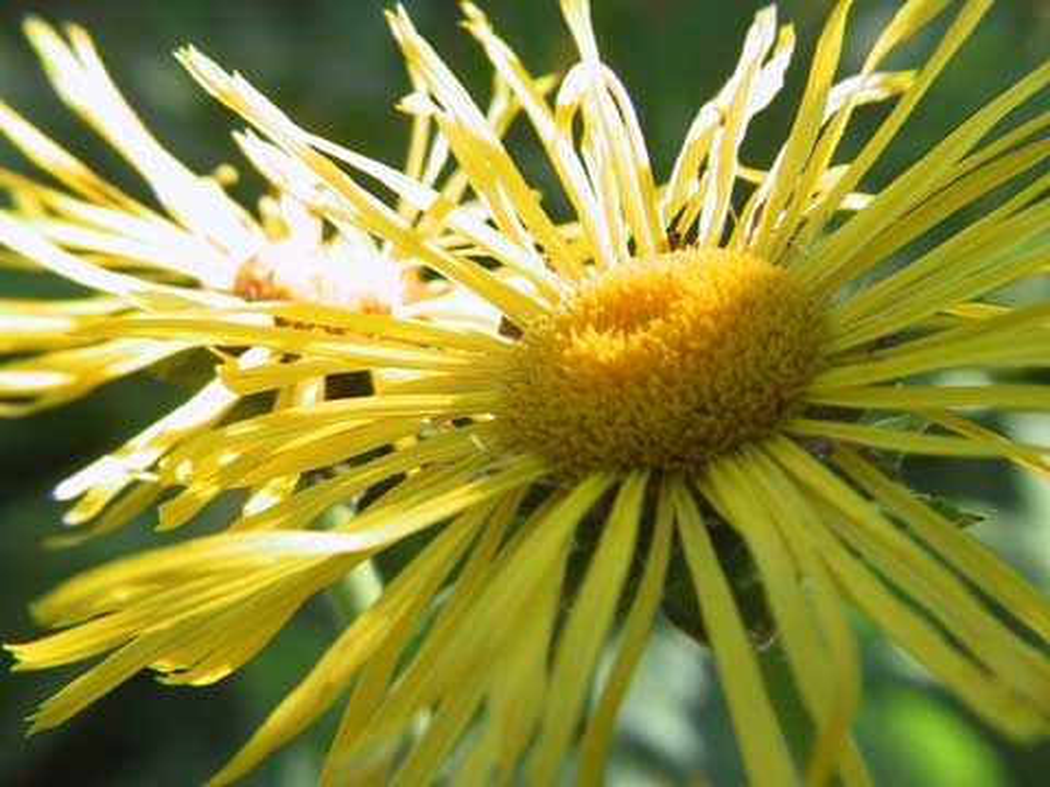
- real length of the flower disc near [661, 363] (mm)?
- around 23 millimeters
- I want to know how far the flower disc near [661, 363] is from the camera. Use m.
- I'd estimate 0.189 meters.
